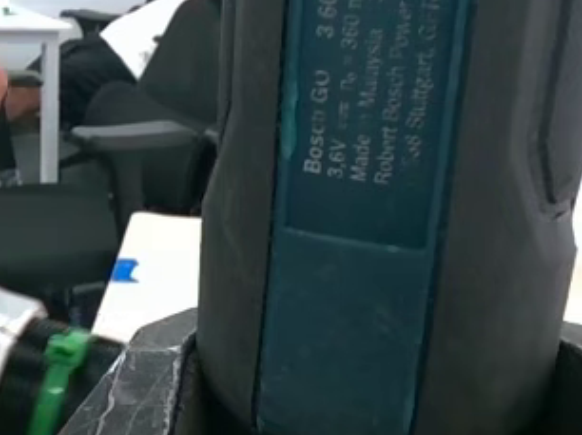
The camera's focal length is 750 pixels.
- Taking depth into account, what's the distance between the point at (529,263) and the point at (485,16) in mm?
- 21 millimeters
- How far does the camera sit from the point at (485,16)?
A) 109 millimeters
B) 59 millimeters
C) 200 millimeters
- B)
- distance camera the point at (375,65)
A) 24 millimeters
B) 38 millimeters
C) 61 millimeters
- C)
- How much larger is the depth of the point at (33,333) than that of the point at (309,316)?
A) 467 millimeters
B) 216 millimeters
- B)
